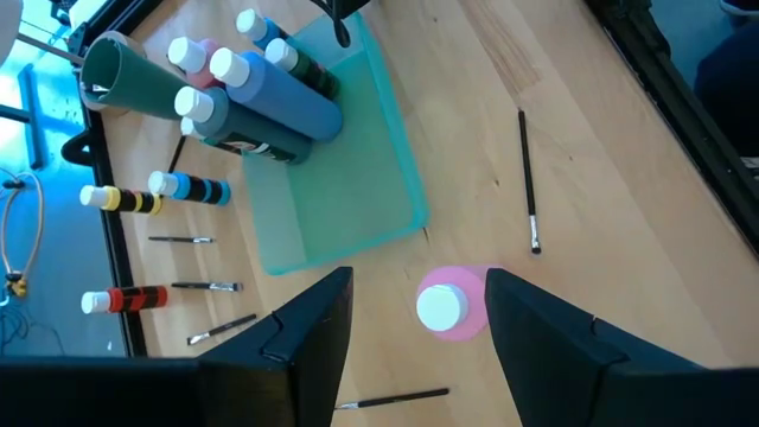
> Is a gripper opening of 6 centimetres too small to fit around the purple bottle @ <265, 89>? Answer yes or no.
No.
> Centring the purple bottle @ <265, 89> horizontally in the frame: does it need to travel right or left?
Right.
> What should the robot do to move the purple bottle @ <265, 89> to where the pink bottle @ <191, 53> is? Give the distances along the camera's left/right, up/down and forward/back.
7.1 centimetres to the left; 3.5 centimetres up; 0.3 centimetres forward.
